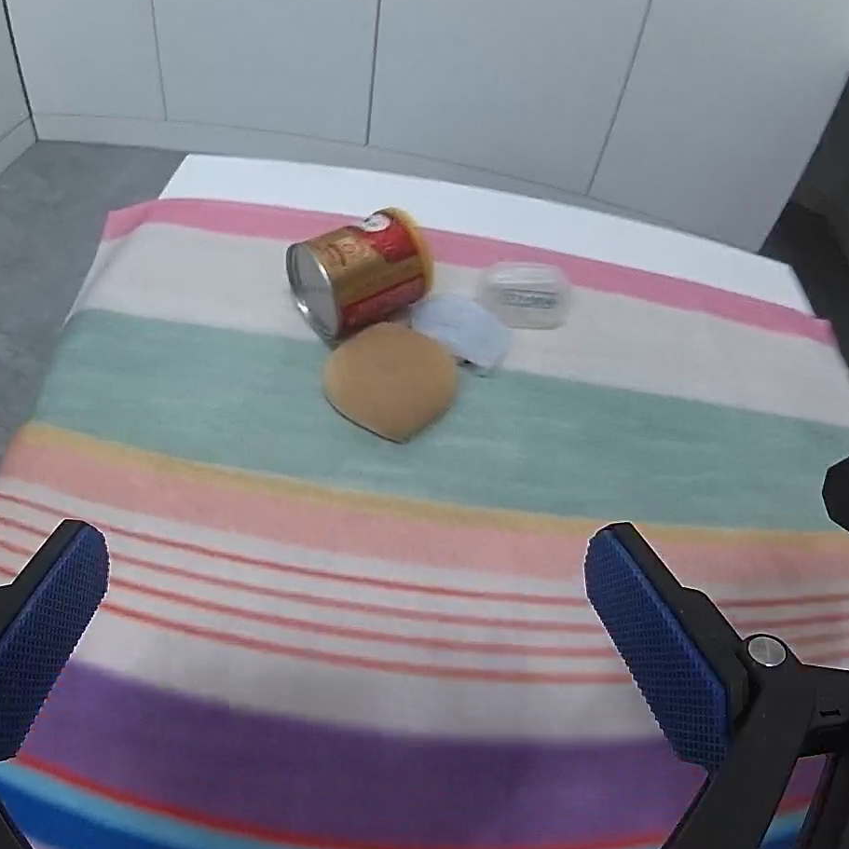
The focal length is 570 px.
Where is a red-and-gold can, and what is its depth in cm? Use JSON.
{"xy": [350, 278], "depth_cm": 27.8}
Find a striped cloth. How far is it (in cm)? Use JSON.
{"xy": [346, 706], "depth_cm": 19.9}
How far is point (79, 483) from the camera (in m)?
0.250
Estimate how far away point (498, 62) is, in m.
0.907
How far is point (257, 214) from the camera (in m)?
0.379
